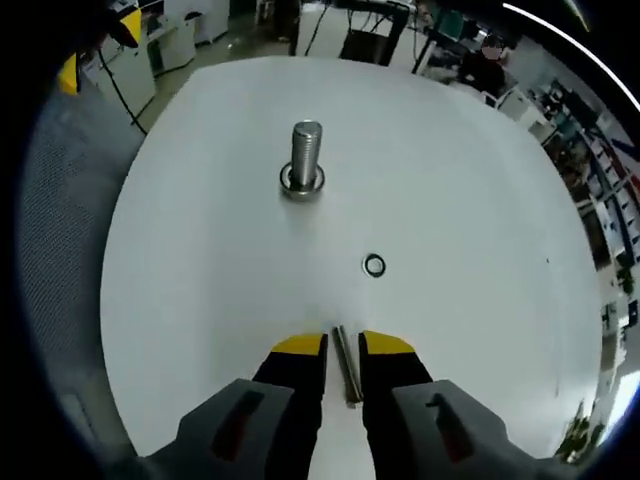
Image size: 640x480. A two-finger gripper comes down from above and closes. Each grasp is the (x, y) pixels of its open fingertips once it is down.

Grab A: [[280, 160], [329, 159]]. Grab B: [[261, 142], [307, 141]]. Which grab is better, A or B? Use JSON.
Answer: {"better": "A", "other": "slips"}

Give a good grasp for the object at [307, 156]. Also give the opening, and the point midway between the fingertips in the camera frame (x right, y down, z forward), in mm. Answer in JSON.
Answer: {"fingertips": [[277, 159], [333, 162]], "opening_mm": 41, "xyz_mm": [-21, -57, 145]}

